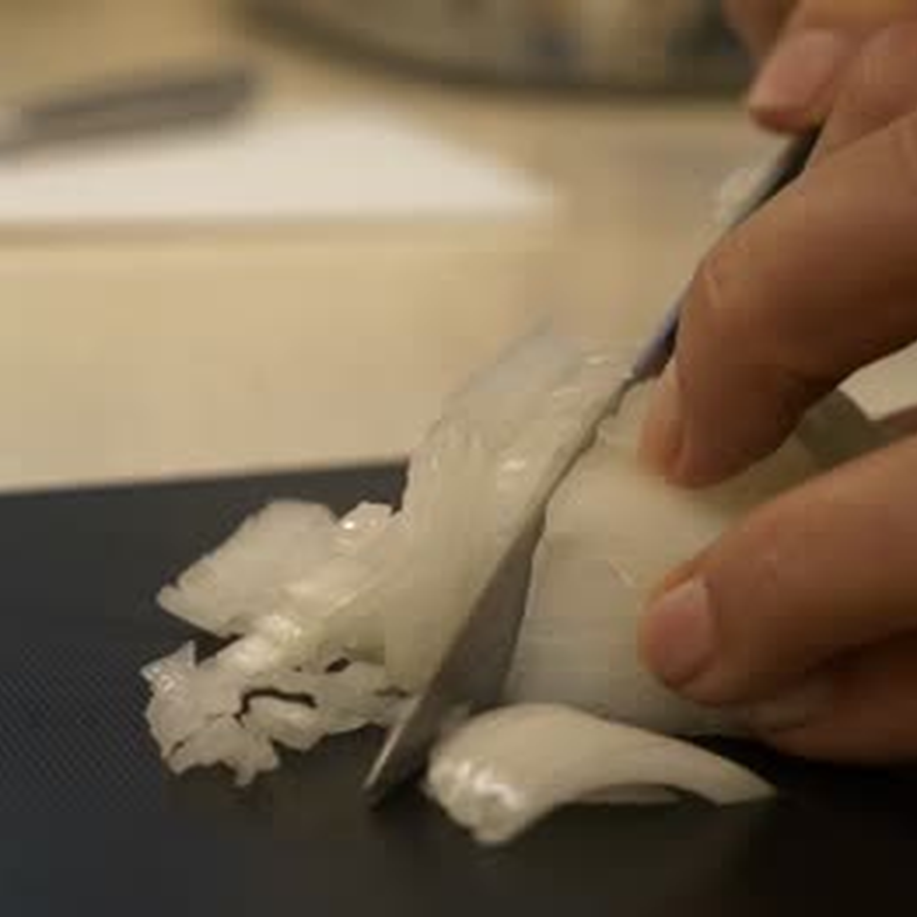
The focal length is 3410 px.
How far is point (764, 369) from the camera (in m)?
0.49
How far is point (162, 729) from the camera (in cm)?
50.2
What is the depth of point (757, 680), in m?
0.49
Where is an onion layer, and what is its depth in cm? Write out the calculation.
Location: (568, 768)
Endpoints: (428, 771), (764, 782)
Apparent span = √((764 - 428)² + (782 - 771)²) = 336 px
True span ≈ 4.8 cm
Depth = focal length × true span / apparent span = 3410 × 4.8 / 336 = 48.7 cm
